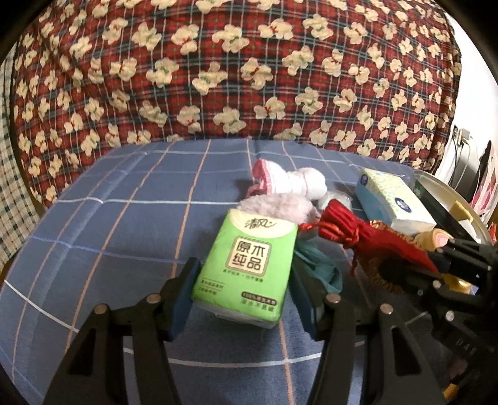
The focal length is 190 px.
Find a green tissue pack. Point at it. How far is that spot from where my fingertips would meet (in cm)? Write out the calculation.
Where the fingertips would meet: pixel (243, 262), depth ≈ 13.1 cm
Green tissue pack: pixel (241, 283), depth ≈ 9.4 cm
Forward = object depth - fingertip depth = 9.4 - 13.1 = -3.7 cm
Right of the fingertips ≈ -0.1 cm
Down from the fingertips ≈ 0.1 cm
Total distance = √(forward² + right² + down²) = √((-3.7)² + (-0.1)² + 0.1²) = 3.7 cm
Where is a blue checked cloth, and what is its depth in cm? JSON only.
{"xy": [149, 207], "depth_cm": 22.6}
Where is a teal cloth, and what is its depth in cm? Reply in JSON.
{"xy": [319, 264], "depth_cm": 13.9}
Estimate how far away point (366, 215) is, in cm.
24.2
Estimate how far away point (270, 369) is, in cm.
9.8
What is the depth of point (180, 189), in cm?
26.4
